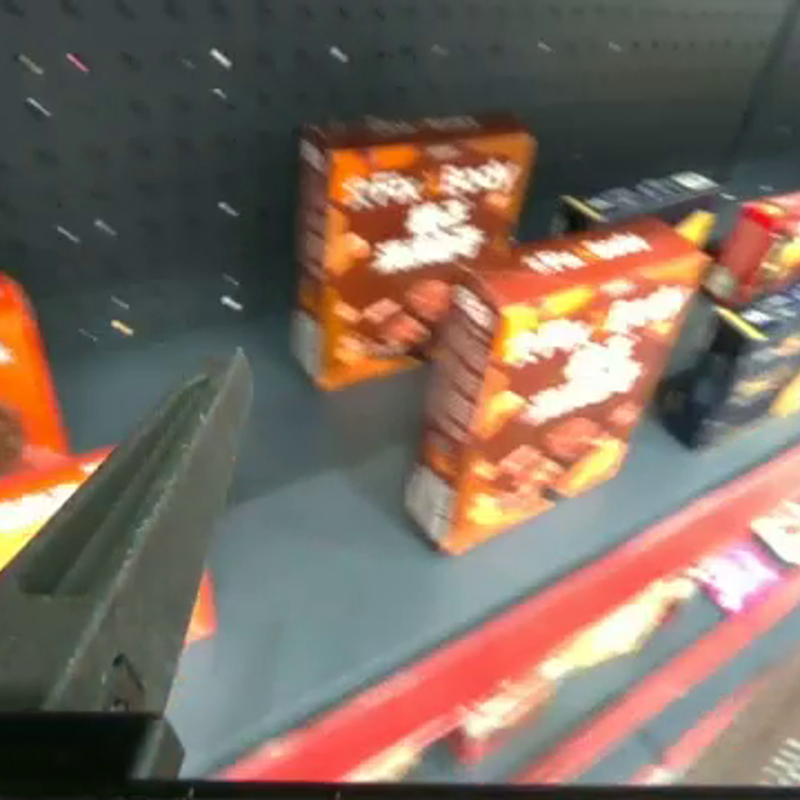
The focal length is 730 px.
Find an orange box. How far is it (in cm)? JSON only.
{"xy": [412, 185], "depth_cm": 43.7}
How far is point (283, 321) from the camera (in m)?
0.55
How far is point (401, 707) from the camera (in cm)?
37.5
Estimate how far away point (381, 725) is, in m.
0.37
